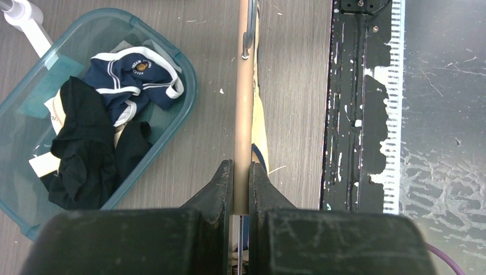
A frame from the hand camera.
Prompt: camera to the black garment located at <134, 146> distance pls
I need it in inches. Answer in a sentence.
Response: It's roughly 15.1 in from the lens.

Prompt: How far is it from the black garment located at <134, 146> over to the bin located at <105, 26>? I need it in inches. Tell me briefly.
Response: Roughly 8.6 in in a straight line.

